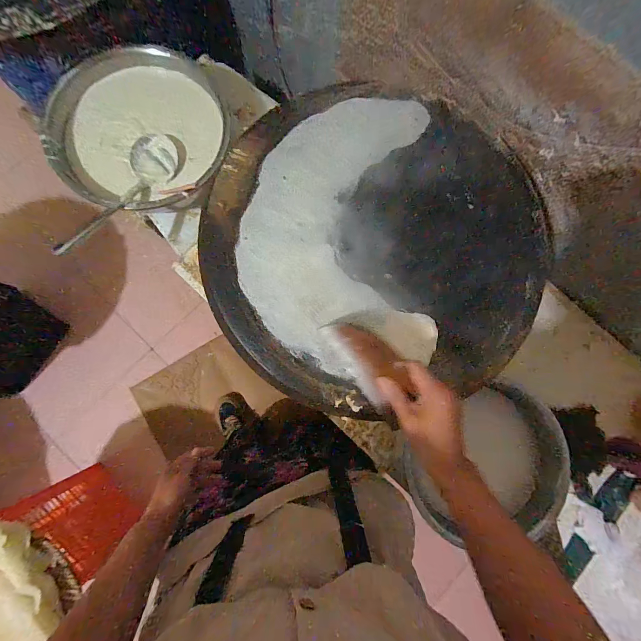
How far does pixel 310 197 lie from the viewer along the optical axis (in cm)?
48.9

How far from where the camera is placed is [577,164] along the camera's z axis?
549 mm

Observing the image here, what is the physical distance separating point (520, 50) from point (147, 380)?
58.02 inches

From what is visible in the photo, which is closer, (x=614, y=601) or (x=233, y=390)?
(x=614, y=601)

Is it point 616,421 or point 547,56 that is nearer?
point 547,56

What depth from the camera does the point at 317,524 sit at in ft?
1.511

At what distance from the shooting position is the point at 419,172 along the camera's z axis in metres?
0.506

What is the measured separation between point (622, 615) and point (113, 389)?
165.9cm

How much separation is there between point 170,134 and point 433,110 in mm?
571

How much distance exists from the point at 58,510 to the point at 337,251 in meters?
0.877

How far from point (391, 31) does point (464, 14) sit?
144mm

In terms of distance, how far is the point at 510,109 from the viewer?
1.829 ft

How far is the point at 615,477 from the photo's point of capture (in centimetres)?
74.4

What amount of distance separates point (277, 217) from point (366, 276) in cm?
16.6

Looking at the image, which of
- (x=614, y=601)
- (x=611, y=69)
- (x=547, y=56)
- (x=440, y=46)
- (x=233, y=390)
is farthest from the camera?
(x=233, y=390)

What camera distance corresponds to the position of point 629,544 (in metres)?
0.707

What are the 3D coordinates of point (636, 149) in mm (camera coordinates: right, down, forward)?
(480, -260, 477)

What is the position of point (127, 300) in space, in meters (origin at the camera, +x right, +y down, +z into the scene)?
(-0.782, -0.082, 1.274)

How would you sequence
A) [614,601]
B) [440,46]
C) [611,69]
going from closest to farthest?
[611,69], [440,46], [614,601]

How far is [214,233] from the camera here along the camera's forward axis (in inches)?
18.93

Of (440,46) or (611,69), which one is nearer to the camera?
(611,69)

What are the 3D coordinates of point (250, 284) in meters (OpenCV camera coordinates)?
(-0.106, -0.054, 0.474)

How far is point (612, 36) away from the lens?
16.33 inches
